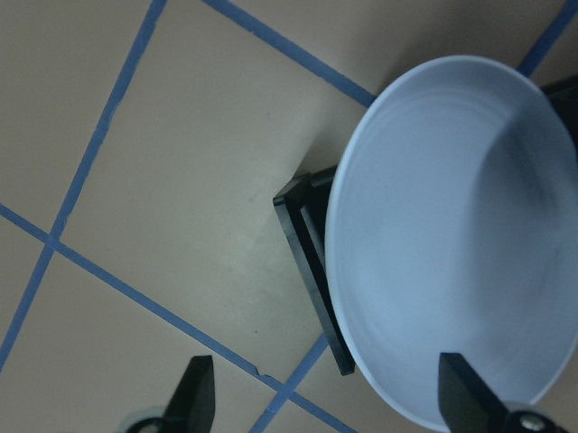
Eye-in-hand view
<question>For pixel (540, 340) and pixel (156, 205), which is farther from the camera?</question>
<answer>pixel (156, 205)</answer>
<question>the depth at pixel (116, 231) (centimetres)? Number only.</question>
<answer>34.5</answer>
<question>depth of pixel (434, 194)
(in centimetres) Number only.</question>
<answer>25.7</answer>
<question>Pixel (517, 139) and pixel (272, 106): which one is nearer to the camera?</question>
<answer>pixel (517, 139)</answer>
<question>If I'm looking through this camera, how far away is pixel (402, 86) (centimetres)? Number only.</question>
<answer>20.5</answer>
